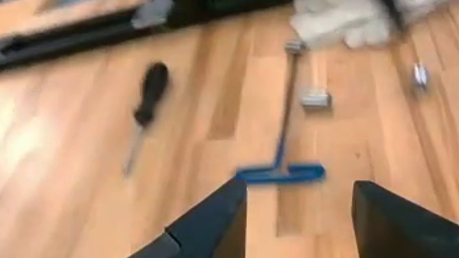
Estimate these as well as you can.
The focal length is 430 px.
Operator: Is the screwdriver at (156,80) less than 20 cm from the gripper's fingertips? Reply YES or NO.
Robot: NO
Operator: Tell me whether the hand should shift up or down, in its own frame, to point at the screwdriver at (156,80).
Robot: down
